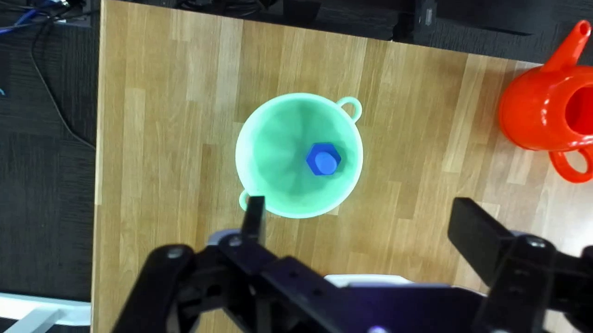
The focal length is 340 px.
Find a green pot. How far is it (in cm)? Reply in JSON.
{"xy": [273, 194], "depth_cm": 46.7}
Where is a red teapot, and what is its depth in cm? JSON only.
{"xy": [532, 111], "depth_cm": 40.3}
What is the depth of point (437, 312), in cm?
8.7
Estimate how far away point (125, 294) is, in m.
0.504
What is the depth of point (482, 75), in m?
0.454
